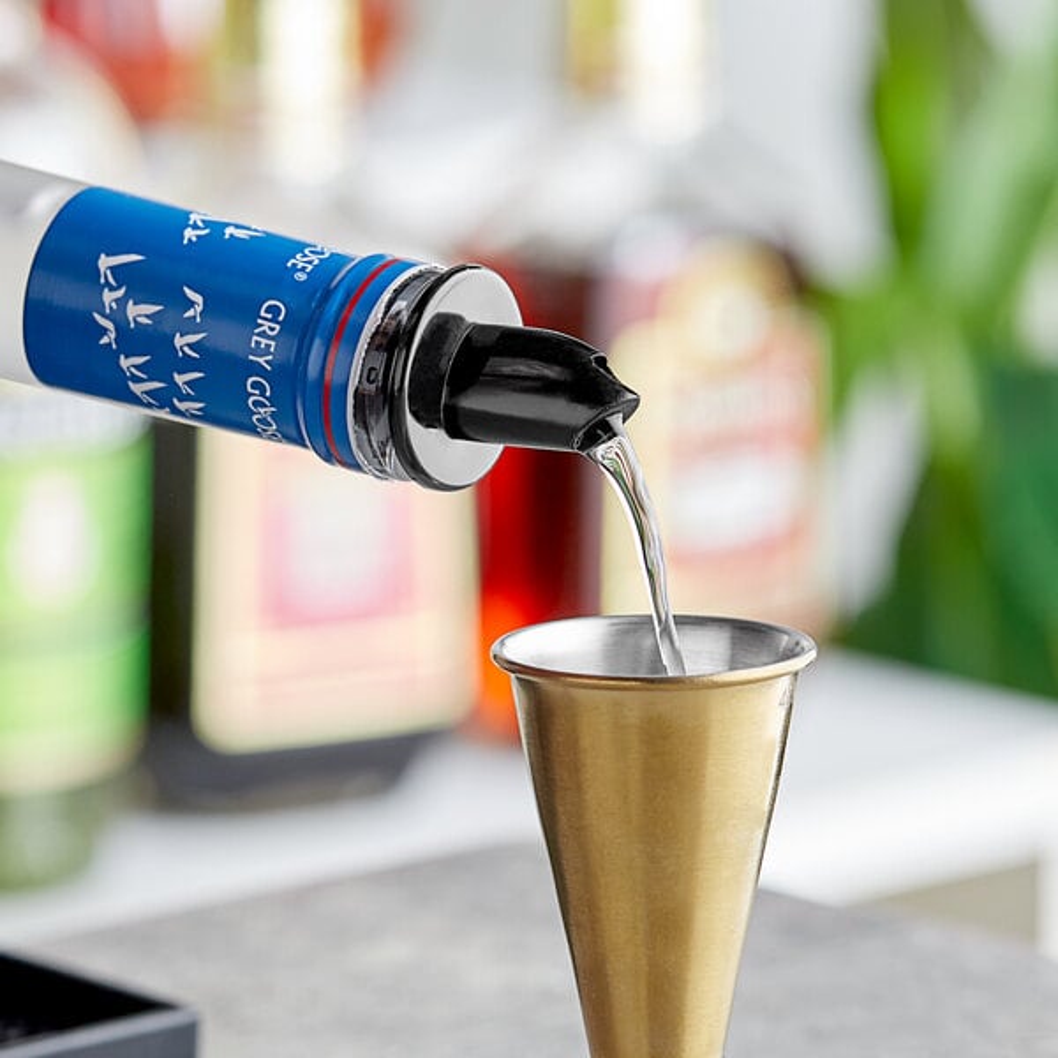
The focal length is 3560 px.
### How wide is the blue bottle label, so I know how far to open the claw? Report lengths in cm. Tell me briefly.
My estimate is 3cm.

### The jigger rim — real length? Report lengths in cm. Tell me briefly.
around 4cm

### From the image, estimate how long the stream of clear liquid really is. Report lengths in cm. Tell me briefly.
4cm, roughly.

### For this image, determine the depth of the stream of clear liquid. Report lengths in cm. Tell me briefly.
Around 48cm.

### Roughly how far is the stream of clear liquid located at (644, 535) from the blue bottle label located at (200, 318) in the actual scene? Report lengths in cm. Tell me briefly.
That's roughly 7cm.

